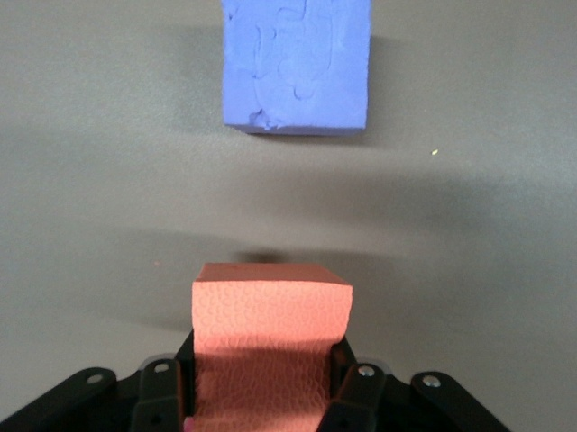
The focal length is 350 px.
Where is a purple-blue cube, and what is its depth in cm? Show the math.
Location: (297, 63)
Edge pixels: (223, 67), (368, 67)
Size in the image = 368 - 223 = 145 px
True size ~ 6.0 cm
Distance = focal length * true size / size in the image = 350 * 6.0 / 145 = 14.5 cm
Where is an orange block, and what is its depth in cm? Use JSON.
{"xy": [270, 310], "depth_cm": 12.8}
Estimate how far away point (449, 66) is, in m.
0.19
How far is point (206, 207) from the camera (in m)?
0.21
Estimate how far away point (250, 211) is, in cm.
21.2
